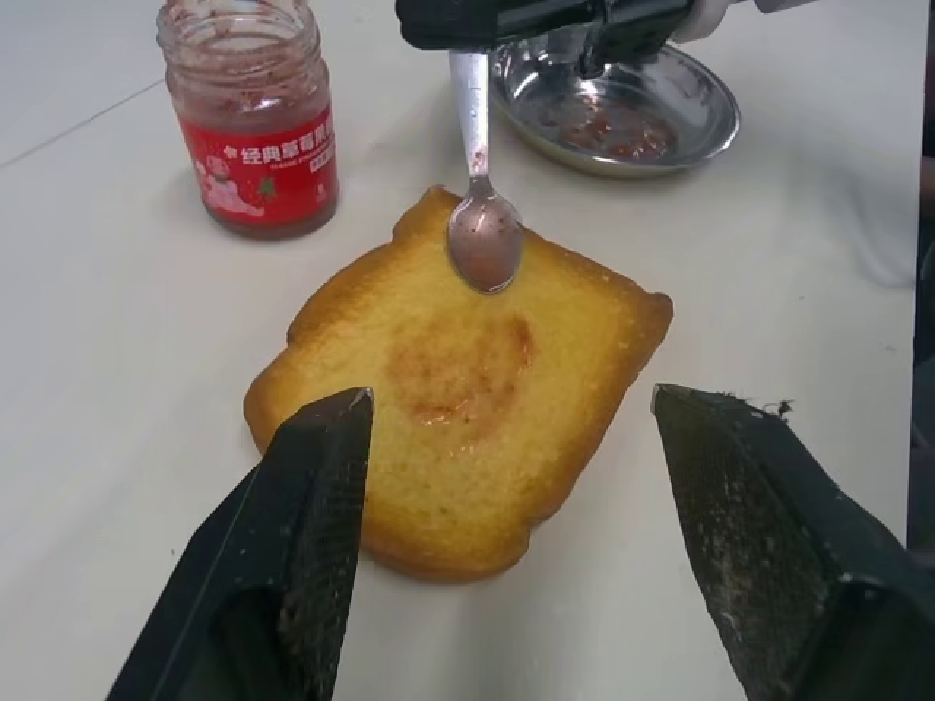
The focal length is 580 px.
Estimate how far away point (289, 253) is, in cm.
24.0
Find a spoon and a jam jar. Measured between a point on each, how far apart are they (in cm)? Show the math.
Spoon: pixel (485, 232), depth: about 20.8 cm
Jam jar: pixel (244, 64), depth: about 18.5 cm
Offset in the image plane: about 9.3 cm
Depth offset = 20.8 - 18.5 = 2.3 cm
Distance = sqrt(offset in the image plane^2 + depth offset^2) = sqrt(9.3^2 + 2.3^2) = 9.6 cm
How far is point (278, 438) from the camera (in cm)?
7.9
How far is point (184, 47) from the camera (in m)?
0.183
